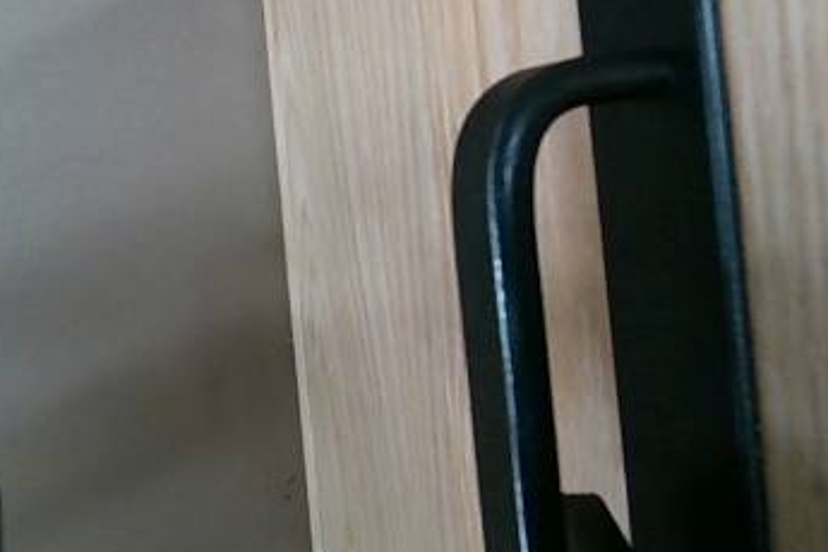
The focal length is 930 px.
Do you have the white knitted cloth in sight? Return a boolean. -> False
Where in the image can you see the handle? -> (512, 387)
